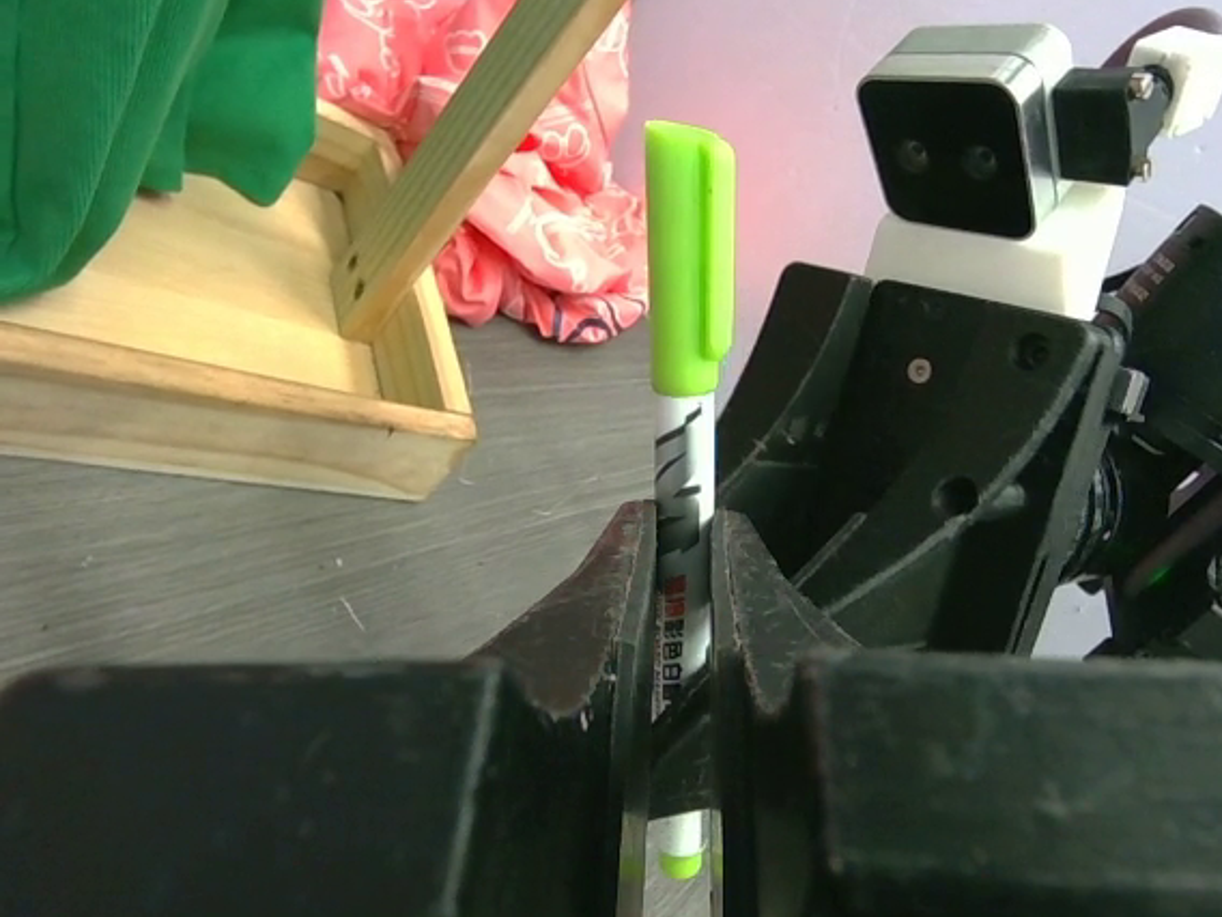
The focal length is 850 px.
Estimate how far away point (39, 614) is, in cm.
27.3
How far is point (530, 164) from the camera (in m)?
0.54
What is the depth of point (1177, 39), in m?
0.17
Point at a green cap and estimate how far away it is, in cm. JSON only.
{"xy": [691, 162], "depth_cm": 12.2}
